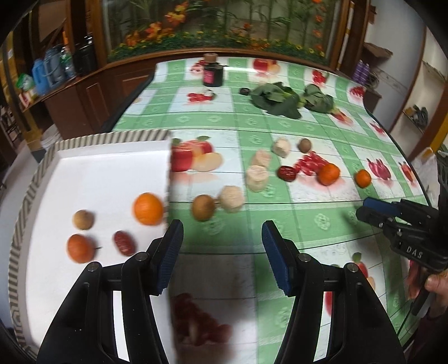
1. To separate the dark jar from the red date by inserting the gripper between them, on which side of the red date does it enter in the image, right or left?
Right.
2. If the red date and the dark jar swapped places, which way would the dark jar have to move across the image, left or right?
Left.
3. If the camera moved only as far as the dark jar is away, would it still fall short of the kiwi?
No.
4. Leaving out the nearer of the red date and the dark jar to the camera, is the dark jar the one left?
Yes.
